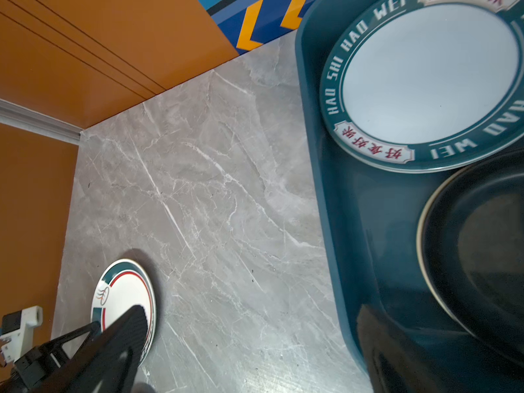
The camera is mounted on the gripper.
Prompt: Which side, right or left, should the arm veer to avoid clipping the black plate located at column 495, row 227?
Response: Left.

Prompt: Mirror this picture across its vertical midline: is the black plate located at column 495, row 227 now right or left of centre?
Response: Left.

